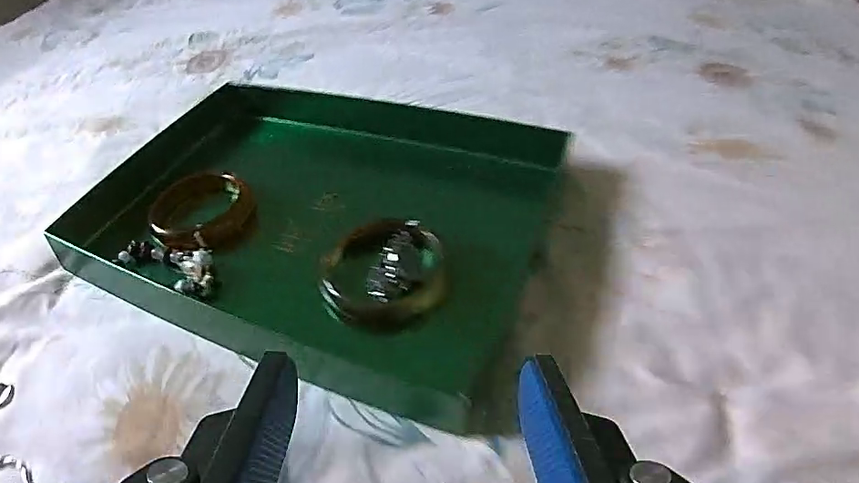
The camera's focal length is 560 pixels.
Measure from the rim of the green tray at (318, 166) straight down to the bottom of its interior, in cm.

3 cm

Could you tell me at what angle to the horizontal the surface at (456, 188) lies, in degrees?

2°

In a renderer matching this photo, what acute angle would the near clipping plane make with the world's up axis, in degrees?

42°

